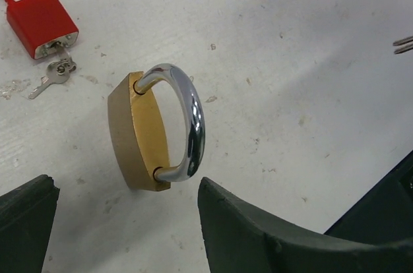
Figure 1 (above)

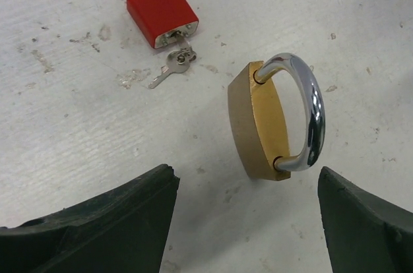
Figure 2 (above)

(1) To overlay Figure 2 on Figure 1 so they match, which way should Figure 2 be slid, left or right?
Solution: left
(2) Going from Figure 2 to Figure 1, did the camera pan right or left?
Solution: right
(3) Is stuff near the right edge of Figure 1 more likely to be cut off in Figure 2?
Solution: yes
